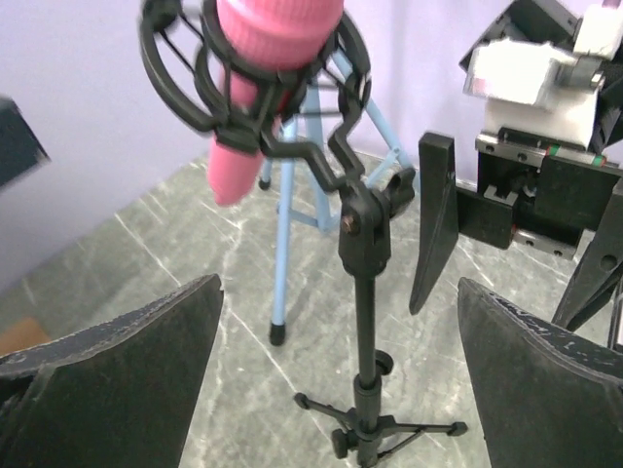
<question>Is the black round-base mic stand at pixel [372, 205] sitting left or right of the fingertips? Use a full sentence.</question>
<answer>To bring the tool in line with the black round-base mic stand at pixel [372, 205], nudge it right.</answer>
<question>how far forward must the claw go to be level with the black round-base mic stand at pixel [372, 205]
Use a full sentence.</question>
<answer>Moving straight along its axis, the tool tip reaches the level of the black round-base mic stand at pixel [372, 205] after 0.04 m.</answer>
